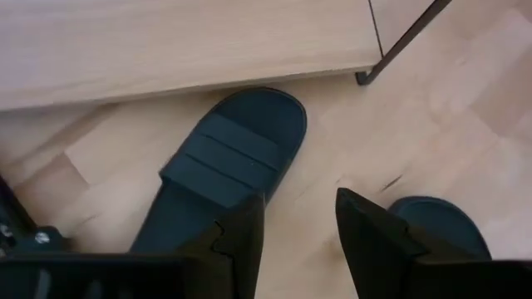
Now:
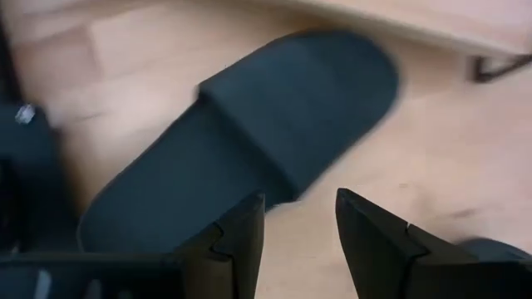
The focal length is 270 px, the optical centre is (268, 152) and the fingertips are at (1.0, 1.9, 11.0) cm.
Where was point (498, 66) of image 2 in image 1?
[368, 73]
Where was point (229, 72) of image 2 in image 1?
[178, 155]
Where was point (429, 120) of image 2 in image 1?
[338, 126]
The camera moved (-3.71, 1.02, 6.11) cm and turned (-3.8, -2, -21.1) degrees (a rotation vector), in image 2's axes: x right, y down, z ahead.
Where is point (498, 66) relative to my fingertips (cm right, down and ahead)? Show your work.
Match in image 1: (368, 73)
Lens distortion: small
Corrected for the turn = (368, 73) rotated by (3.8, 2, 21.1) degrees = (406, 97)
Shift in x = 406 - 498 = -92 px
Pixels from centre = 406 - 268 = 138 px
Depth = (focal length * move right - pixels from centre * move ahead) / shift = (270 * (-3.71) - 138 * 6.11) / (-92) = (-1001.7 - 843.18) / (-92) = -1844.88 / (-92) = 20.1 cm
Right of the camera: about 17.4 cm
Down from the camera: about -6.5 cm
Offset = (right, down, depth) - fingertips = (17.4, -6.5, 20.1) - (1.0, 1.9, 11.0) = (16.4, -8.4, 9.1) cm
Between the fingers? no
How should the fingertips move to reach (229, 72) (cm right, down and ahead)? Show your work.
Match in image 1: (178, 155)
Lens distortion: small
Corrected for the turn = (178, 155) rotated by (3.8, 2, 21.1) degrees = (196, 107)
Shift in y = 107 - 72 = 35 px
Pixels from centre = 107 - 152 = -45 px
Depth = (focal length * move down - pixels from centre * move ahead) / shift = (270 * 1.02 - (-45) * 6.11) / 35 = (275.4 - (-274.95)) / 35 = 550.35 / 35 = 15.7 cm
Right of the camera = (x - centre x) * depth / focal length = (229 - 268) * 15.7 / 270 = -2.3 cm
Down from the camera = (y - centre y) * depth / focal length = (72 - 152) * 15.7 / 270 = -4.7 cm
Offset = (right, down, depth) - fingertips = (-2.3, -4.7, 15.7) - (1.0, 1.9, 11.0) = (-3.3, -6.6, 4.7) cm
Between the fingers? no
